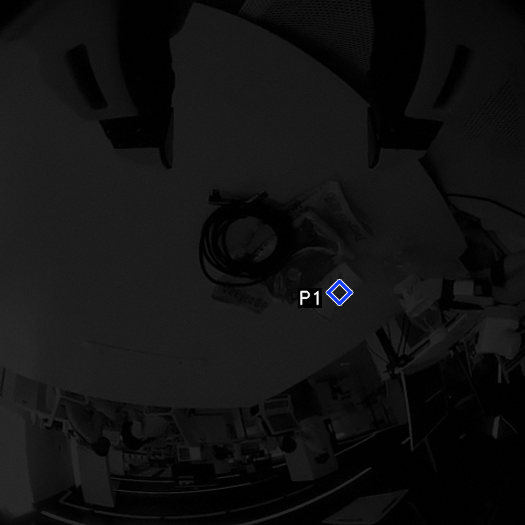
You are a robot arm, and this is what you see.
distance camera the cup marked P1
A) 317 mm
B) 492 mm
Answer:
A)
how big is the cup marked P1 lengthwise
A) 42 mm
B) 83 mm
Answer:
B)
